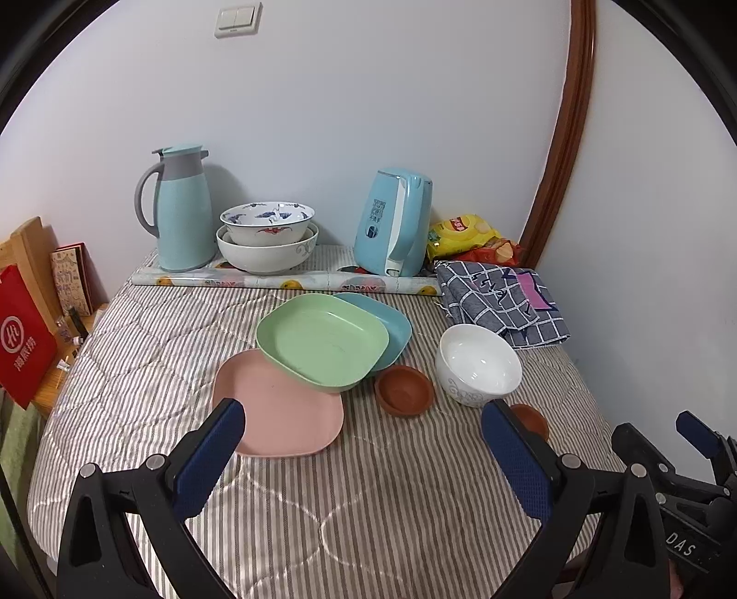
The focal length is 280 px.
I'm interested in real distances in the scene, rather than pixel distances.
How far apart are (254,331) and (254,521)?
0.262m

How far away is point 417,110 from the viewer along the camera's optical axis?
474 millimetres

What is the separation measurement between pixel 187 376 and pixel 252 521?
20.0cm

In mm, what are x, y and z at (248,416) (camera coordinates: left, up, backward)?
(130, -108, -287)

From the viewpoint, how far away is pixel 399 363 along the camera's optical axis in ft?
1.267

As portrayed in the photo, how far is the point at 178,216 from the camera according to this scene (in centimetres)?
40.6

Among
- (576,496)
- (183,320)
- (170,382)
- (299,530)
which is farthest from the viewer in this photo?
(183,320)

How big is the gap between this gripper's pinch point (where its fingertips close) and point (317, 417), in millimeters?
191

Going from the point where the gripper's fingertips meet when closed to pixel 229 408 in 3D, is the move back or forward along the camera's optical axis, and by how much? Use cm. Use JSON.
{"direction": "back", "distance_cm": 3.5}

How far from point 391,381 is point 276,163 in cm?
48.6

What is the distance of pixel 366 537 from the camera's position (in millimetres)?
208

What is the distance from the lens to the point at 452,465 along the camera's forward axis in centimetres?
27.8

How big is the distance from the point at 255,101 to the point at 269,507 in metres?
0.658

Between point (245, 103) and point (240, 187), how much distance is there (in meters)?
0.188

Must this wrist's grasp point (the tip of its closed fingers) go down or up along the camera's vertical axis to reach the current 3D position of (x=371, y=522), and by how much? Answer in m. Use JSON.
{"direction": "down", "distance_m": 0.160}

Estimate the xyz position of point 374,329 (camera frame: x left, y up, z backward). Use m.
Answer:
(-0.013, -0.012, -0.356)

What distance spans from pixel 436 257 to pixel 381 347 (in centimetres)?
33.3

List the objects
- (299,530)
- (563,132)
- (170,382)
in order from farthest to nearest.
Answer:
(563,132)
(170,382)
(299,530)

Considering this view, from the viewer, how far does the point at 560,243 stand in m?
0.605

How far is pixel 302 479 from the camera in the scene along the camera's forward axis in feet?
0.807

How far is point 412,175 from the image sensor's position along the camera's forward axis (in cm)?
40.9

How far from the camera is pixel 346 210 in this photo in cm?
60.3

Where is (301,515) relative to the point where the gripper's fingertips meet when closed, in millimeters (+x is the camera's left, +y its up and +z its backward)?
(59, -150, -86)

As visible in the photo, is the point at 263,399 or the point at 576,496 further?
the point at 263,399

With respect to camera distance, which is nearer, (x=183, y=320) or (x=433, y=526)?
(x=433, y=526)

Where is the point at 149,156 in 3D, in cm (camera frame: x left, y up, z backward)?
(47.7, 36.3, -41.5)

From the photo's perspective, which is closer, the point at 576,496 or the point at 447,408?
the point at 576,496
